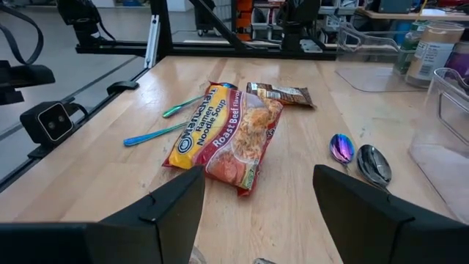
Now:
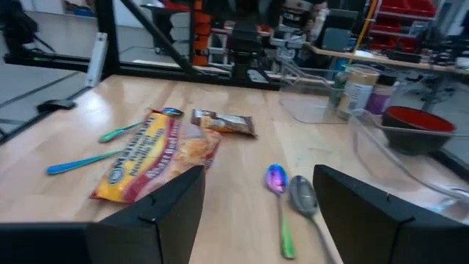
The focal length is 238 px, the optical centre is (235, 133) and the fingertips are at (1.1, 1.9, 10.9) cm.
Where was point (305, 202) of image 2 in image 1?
[375, 172]
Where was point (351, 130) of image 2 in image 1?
[433, 92]
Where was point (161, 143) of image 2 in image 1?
[224, 113]
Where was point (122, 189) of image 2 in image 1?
[192, 158]
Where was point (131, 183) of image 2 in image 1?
[199, 152]
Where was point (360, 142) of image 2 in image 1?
[446, 105]
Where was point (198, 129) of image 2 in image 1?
[259, 99]
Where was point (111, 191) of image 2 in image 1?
[182, 159]
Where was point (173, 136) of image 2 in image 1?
[235, 107]
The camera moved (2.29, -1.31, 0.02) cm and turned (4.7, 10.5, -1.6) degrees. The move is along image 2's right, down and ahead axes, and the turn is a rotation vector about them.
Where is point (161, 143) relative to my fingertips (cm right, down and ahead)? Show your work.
Same point in image 1: (224, 113)
Lens distortion: small
With the camera's turn undone = (224, 113) rotated by (-4.7, -10.5, 1.6) degrees = (180, 131)
Disparity in x = 180 - 161 = 19 px
Pixels from centre = 180 - 235 = -55 px
Depth = (focal length * move right - pixels from centre * move ahead) / disparity = (238 * 2.29 - (-55) * 0.02) / 19 = (545.02 - (-1.1)) / 19 = 546.12 / 19 = 28.7 cm
Right of the camera = (x - centre x) * depth / focal length = (161 - 235) * 28.7 / 238 = -8.9 cm
Down from the camera = (y - centre y) * depth / focal length = (143 - 133) * 28.7 / 238 = 1.2 cm
From the fingertips = (right, down, depth) - fingertips = (-8.9, 1.2, 28.7) - (1.1, 1.9, 10.9) = (-10.0, -0.7, 17.8) cm
Between the fingers? no
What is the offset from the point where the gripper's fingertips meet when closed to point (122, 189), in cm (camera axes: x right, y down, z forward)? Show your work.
Same point in image 1: (192, 158)
Lens distortion: small
With the camera's turn undone = (192, 158) rotated by (-4.7, -10.5, 1.6) degrees = (143, 178)
Disparity in x = 143 - 122 = 21 px
Pixels from centre = 143 - 235 = -92 px
Depth = (focal length * move right - pixels from centre * move ahead) / disparity = (238 * 2.29 - (-92) * 0.02) / 21 = (545.02 - (-1.84)) / 21 = 546.86 / 21 = 26.0 cm
Right of the camera = (x - centre x) * depth / focal length = (122 - 235) * 26.0 / 238 = -12.3 cm
Down from the camera = (y - centre y) * depth / focal length = (189 - 133) * 26.0 / 238 = 6.1 cm
From the fingertips = (right, down, depth) - fingertips = (-12.3, 6.1, 26.0) - (1.1, 1.9, 10.9) = (-13.4, 4.2, 15.1) cm
Between the fingers? no
